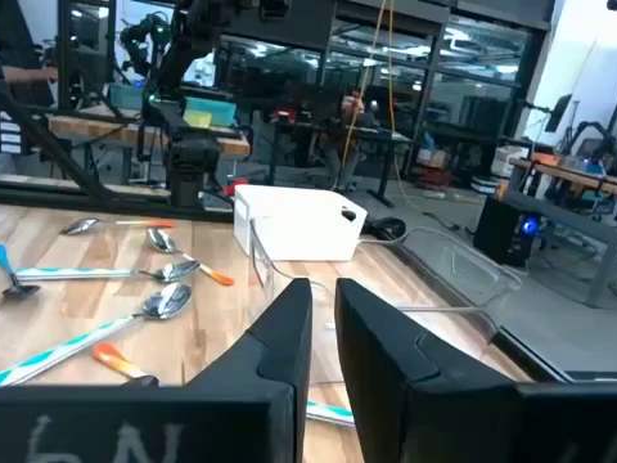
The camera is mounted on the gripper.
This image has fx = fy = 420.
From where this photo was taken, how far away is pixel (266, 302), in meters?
0.461
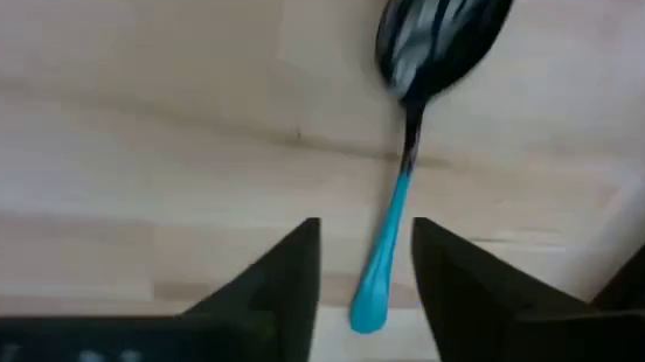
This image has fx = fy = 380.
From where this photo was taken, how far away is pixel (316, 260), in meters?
0.088
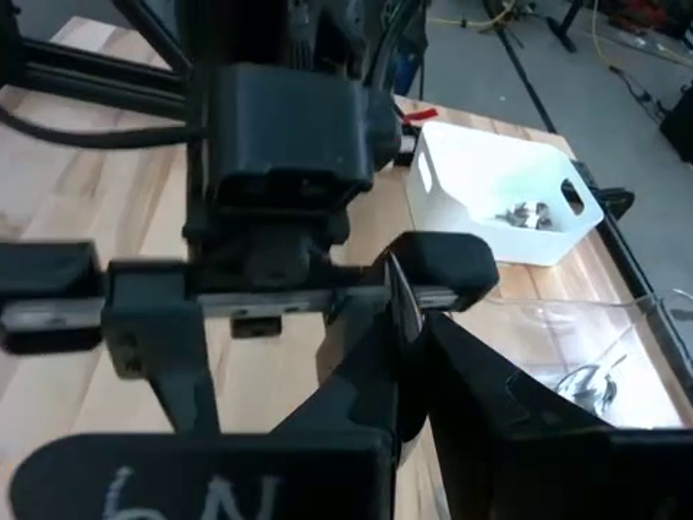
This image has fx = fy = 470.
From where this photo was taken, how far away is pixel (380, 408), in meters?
0.064
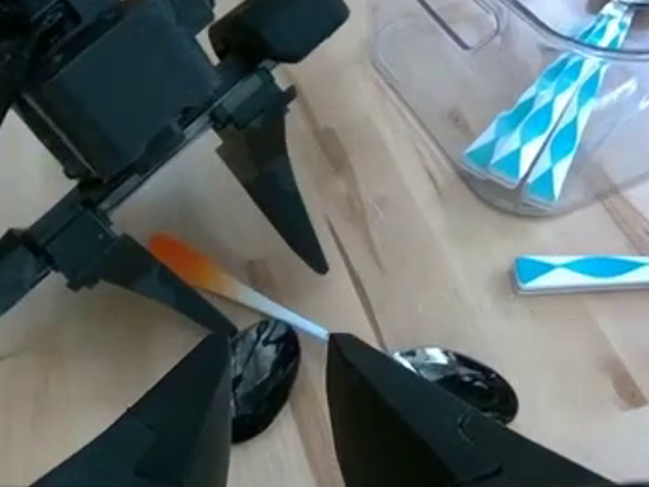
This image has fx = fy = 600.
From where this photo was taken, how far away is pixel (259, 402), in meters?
0.230
